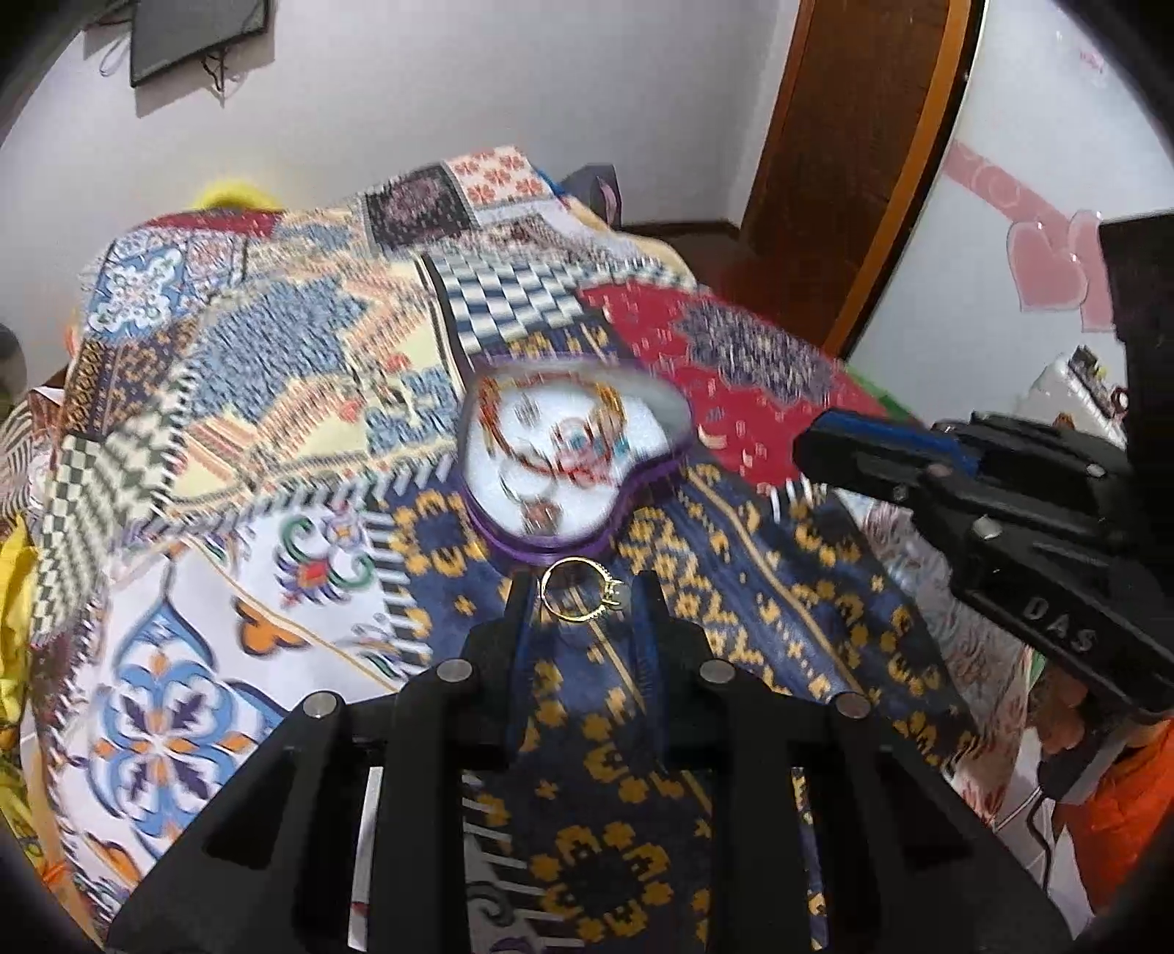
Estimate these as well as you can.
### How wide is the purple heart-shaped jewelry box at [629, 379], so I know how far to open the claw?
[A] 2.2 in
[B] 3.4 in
B

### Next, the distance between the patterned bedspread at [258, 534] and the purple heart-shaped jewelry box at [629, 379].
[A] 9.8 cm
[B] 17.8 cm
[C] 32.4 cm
B

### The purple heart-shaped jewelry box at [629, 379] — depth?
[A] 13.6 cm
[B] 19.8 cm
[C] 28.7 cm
B

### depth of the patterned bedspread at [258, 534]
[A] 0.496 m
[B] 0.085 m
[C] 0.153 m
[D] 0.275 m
C

